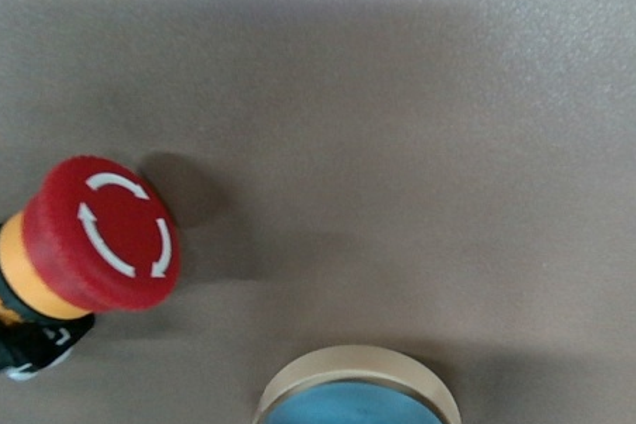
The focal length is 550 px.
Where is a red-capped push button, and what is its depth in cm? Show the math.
Pixel: (100, 237)
Endpoints: (40, 192), (171, 290)
Size in the image = sqrt((171 - 40)^2 + (290 - 192)^2) = 164 px
Actual size ≈ 3.6 cm
Distance = focal length * actual size / size in the image = 550 * 3.6 / 164 = 12.1 cm
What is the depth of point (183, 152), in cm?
14.0
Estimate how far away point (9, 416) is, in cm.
16.9
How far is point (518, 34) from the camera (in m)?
0.129
